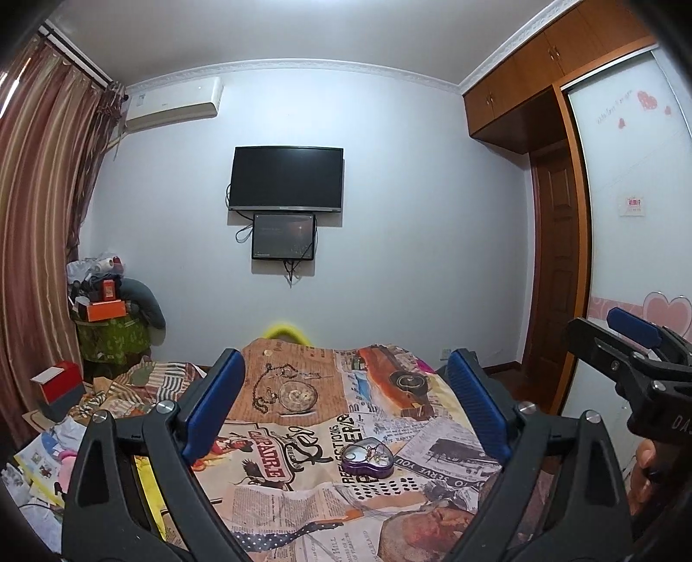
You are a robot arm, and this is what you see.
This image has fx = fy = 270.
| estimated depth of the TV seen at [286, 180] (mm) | 1559 |
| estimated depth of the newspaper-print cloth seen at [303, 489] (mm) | 364 |
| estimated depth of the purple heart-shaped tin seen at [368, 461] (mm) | 416 |
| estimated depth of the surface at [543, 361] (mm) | 1690 |
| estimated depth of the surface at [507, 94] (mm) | 1214 |
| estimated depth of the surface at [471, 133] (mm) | 1767 |
